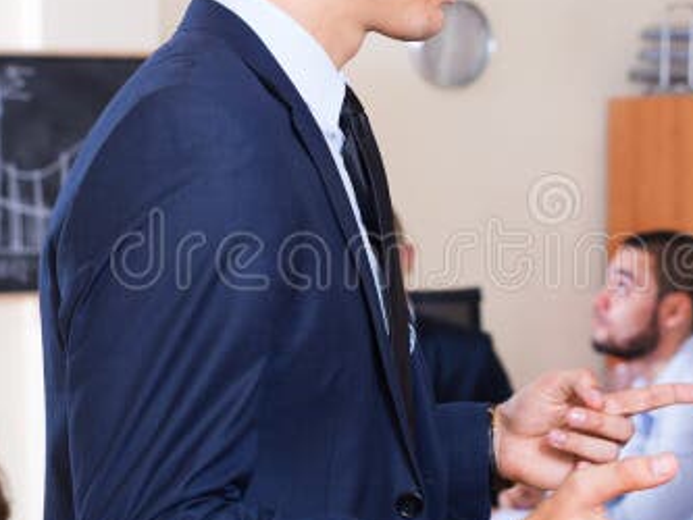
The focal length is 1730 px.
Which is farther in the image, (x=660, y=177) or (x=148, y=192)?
(x=660, y=177)

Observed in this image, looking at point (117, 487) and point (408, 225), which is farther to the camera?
point (408, 225)

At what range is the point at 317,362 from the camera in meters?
1.25

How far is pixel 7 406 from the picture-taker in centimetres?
557

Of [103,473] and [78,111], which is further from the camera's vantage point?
[78,111]

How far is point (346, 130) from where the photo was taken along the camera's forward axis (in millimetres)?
1454

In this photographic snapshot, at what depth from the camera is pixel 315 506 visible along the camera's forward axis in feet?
4.13

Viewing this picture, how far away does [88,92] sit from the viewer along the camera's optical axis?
548 centimetres

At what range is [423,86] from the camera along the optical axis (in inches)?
242

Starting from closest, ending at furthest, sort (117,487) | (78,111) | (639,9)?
(117,487) < (78,111) < (639,9)

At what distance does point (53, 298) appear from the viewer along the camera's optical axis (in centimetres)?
128

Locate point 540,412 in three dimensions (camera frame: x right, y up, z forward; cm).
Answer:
(18, -14, 160)

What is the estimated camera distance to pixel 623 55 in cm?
650

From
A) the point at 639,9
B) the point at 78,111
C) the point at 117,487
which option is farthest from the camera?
the point at 639,9

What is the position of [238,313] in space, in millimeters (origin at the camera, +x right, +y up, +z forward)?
(-72, -35, 1160)

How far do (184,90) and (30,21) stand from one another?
4.39 meters

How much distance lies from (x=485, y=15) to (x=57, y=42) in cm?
164

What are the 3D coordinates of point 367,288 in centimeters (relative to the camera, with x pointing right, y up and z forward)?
(2, -2, 128)

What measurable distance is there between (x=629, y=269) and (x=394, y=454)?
9.48 feet

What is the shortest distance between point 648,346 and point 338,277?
111 inches

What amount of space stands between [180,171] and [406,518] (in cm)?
33

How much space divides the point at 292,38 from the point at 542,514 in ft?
1.39

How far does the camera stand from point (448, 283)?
20.7 ft
